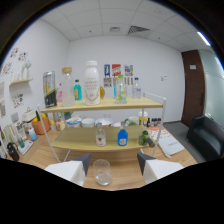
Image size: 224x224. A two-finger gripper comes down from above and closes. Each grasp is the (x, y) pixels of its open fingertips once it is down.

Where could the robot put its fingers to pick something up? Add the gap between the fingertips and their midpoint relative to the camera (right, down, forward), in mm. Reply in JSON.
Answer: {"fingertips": [[90, 170], [113, 167]], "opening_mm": 84, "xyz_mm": [-37, 211, 272]}

